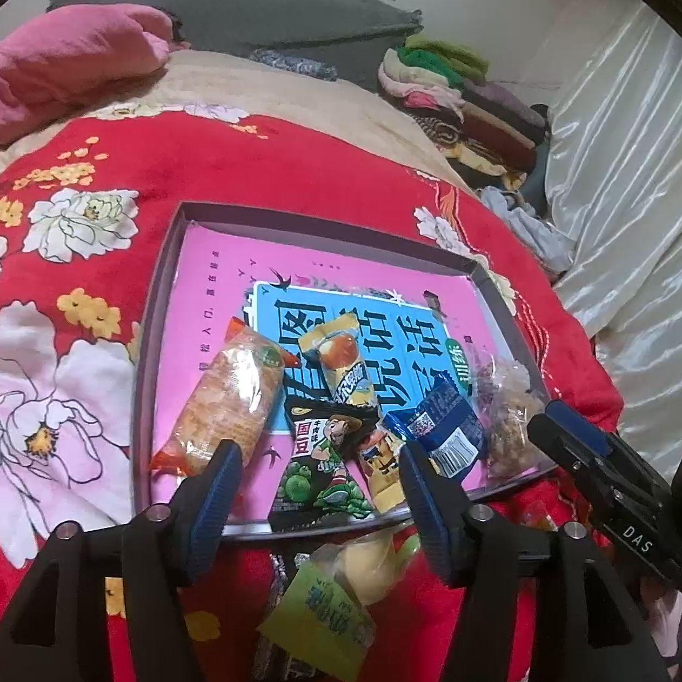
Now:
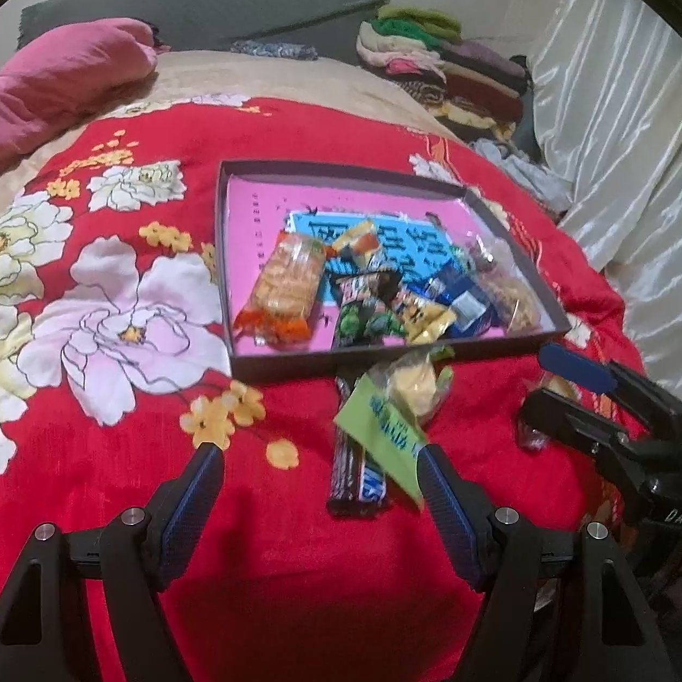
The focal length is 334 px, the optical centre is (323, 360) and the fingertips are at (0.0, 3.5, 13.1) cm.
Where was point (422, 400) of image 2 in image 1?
[373, 592]
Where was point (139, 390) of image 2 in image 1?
[41, 536]
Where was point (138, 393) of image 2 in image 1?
[40, 540]
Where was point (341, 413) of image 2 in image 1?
[268, 621]
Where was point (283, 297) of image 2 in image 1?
[214, 441]
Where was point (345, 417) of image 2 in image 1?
[271, 625]
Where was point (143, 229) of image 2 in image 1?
[63, 300]
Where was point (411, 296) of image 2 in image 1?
[387, 440]
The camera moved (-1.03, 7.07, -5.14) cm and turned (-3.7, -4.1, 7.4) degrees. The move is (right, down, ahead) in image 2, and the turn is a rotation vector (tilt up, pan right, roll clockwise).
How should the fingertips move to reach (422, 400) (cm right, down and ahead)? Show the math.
Same point in image 1: (373, 592)
Lens distortion: too large to triangulate
Depth ≈ 18.0 cm
Right of the camera ≈ 5.5 cm
Down from the camera ≈ 2.2 cm
Offset = (right, down, depth) - fingertips = (5.5, 2.2, 18.0) - (0.0, 3.5, 13.1) = (5.5, -1.3, 4.9) cm
Is that point where the fingertips would close? no
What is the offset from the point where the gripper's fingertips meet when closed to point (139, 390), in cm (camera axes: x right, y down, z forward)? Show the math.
Same point in image 1: (41, 536)
Lens distortion: too large to triangulate
Depth ≈ 15.6 cm
Right of the camera ≈ -9.7 cm
Down from the camera ≈ 1.5 cm
Offset = (right, down, depth) - fingertips = (-9.7, 1.5, 15.6) - (0.0, 3.5, 13.1) = (-9.7, -2.0, 2.5) cm
Is that point where the fingertips would close? no
